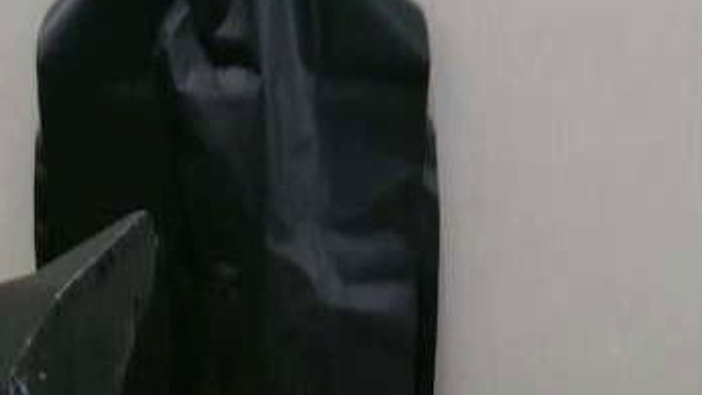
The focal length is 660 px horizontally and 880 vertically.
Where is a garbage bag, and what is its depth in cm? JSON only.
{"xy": [235, 70], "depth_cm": 42.5}
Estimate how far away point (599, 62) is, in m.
0.461
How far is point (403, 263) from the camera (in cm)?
46.9
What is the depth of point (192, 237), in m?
0.448
